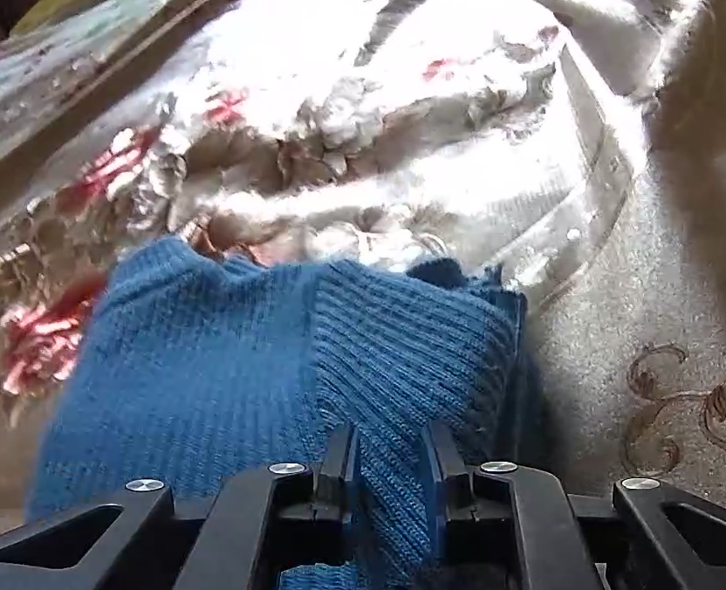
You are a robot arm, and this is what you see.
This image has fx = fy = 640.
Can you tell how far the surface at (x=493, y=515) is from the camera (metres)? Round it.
It's 0.09 metres away.
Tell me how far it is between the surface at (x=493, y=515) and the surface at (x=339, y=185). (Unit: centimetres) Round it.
It's about 25 centimetres.
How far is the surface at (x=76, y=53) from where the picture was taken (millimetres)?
Close to 825 millimetres.
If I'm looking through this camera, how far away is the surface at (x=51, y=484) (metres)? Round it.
Somewhere near 0.17 metres.
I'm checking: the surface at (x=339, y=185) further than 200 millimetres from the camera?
Yes
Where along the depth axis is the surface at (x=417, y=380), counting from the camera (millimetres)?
Roughly 153 millimetres from the viewpoint.
